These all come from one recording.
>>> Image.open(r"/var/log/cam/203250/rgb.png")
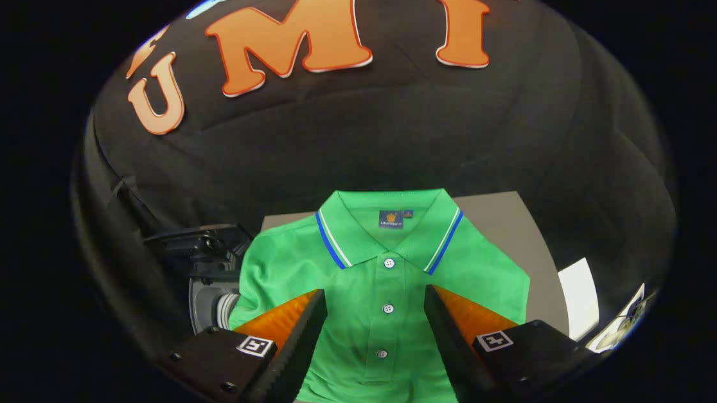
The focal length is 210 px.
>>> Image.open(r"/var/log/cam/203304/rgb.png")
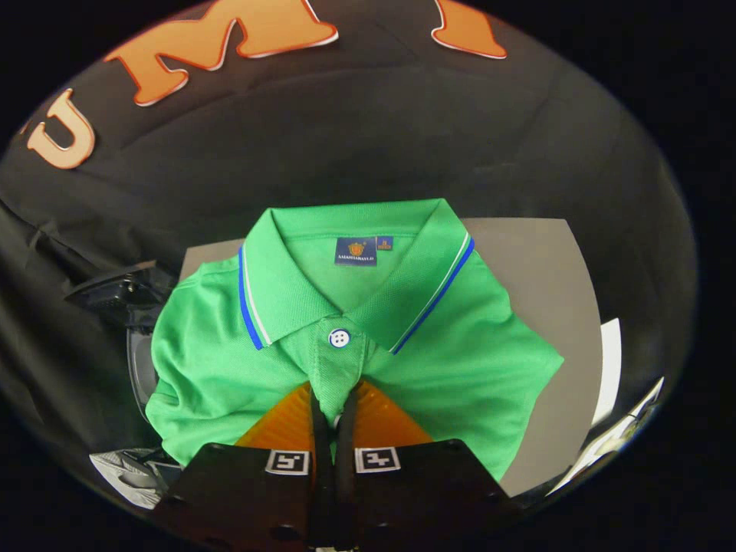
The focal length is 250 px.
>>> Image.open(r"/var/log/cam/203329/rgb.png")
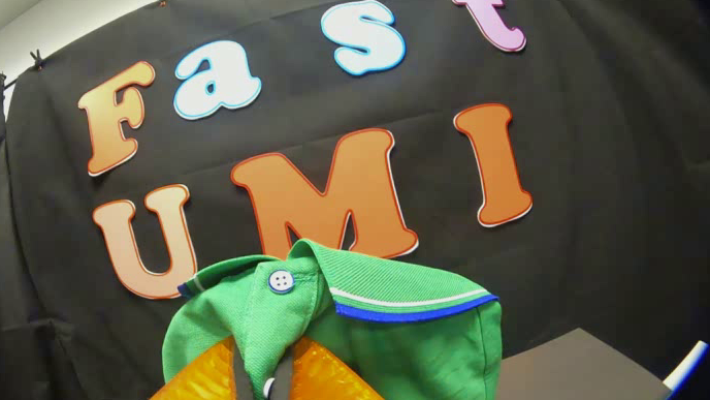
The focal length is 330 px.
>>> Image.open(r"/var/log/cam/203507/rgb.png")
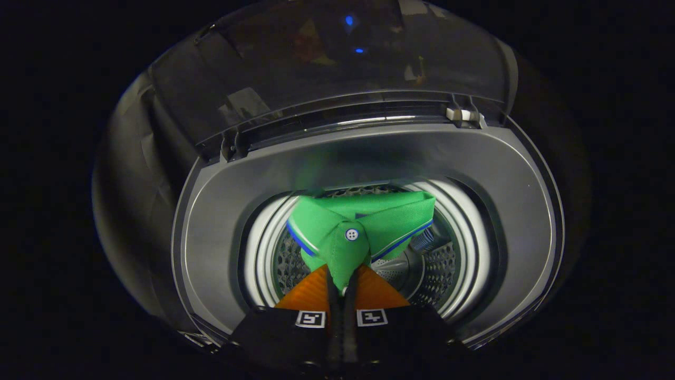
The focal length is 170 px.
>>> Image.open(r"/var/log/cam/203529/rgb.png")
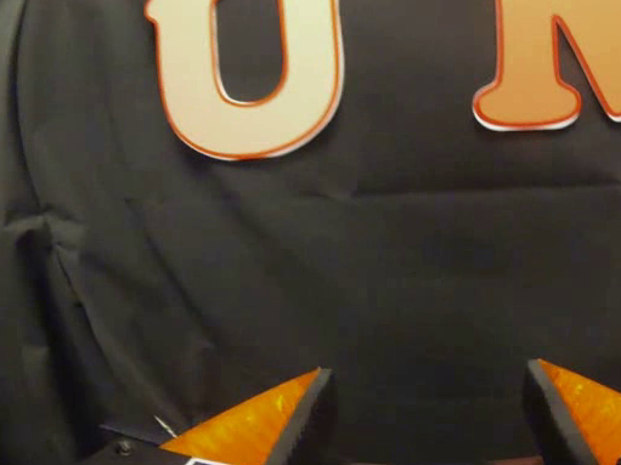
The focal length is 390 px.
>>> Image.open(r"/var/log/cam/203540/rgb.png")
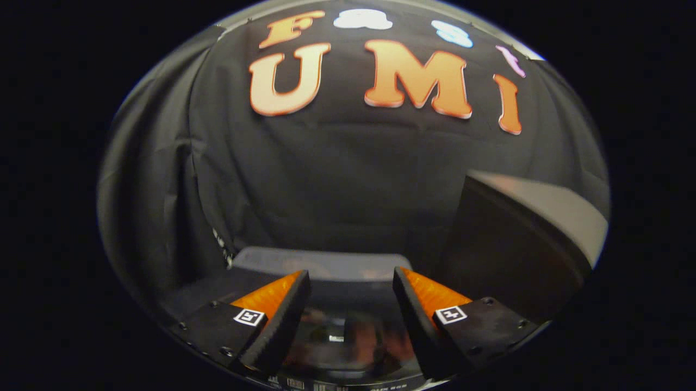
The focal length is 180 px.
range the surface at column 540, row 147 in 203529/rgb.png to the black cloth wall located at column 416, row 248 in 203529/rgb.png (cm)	20.1
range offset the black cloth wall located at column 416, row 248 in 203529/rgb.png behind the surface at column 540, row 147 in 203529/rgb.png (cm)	9.4
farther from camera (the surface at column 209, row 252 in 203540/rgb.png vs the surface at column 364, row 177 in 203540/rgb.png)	surface at column 209, row 252 in 203540/rgb.png
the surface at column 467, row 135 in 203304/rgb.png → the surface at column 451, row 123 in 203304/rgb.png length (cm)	5.9
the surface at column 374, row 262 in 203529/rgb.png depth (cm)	48.7
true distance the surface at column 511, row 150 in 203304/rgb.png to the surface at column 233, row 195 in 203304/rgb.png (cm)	79.9
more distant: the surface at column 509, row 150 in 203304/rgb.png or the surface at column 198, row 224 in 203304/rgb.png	surface at column 198, row 224 in 203304/rgb.png
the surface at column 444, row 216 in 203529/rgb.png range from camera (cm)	43.5
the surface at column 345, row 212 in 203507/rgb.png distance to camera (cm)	13.7
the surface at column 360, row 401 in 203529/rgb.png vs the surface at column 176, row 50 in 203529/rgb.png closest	surface at column 176, row 50 in 203529/rgb.png
